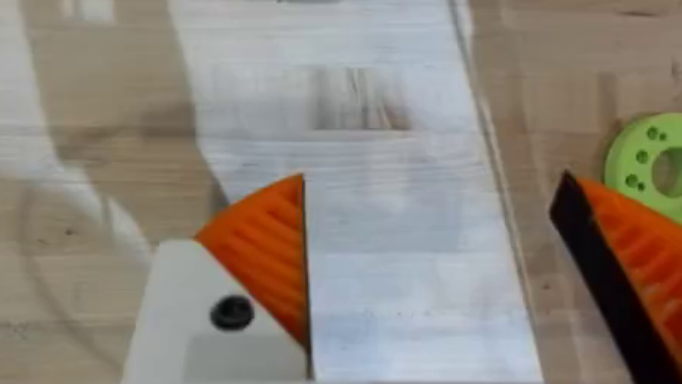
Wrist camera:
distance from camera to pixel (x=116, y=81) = 334mm
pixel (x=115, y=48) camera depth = 332mm
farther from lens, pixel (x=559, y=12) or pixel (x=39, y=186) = Pixel (x=559, y=12)
